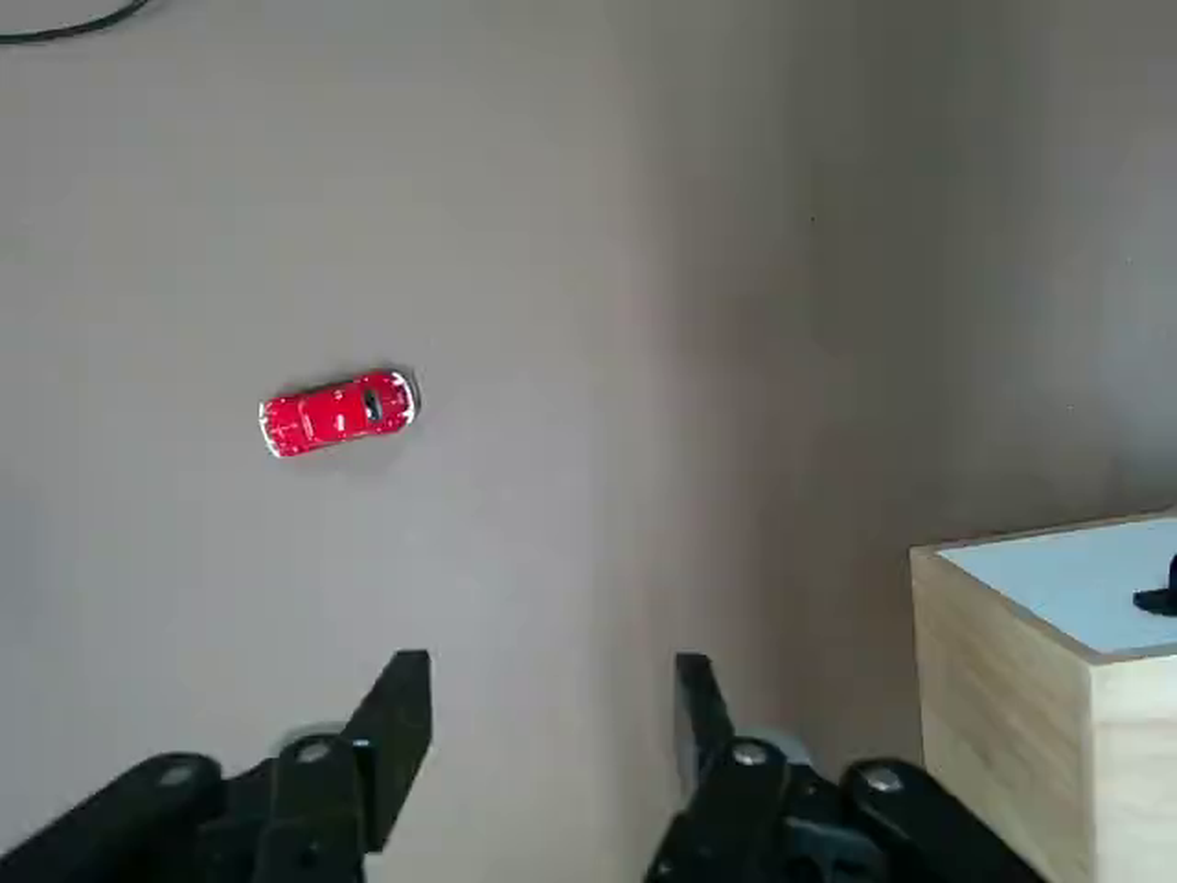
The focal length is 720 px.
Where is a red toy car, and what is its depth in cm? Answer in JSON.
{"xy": [308, 422], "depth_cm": 52.2}
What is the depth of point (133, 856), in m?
0.089
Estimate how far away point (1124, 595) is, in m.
0.426
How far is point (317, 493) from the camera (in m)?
0.559
